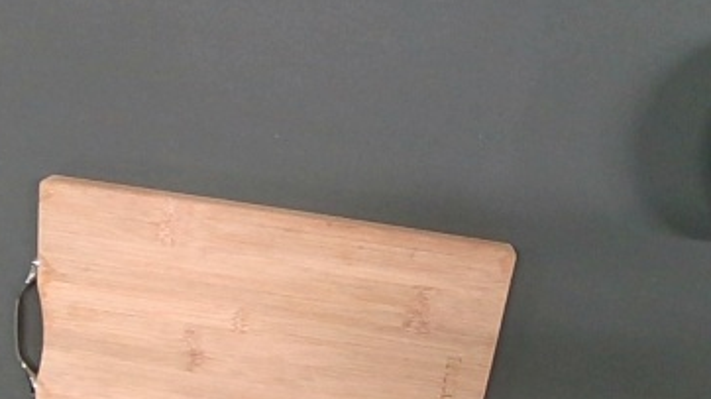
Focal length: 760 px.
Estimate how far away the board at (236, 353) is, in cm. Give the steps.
Physical size: about 32.9 cm
Edge pixels: (42, 323), (486, 392)
Size in pixels = sqrt((486 - 42)^2 + (392 - 323)^2) = 449 px
Depth = focal length * physical size / size in pixels = 760 * 32.9 / 449 = 55.7 cm
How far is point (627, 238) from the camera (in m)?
0.519
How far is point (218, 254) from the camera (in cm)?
53.3
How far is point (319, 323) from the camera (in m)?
0.542
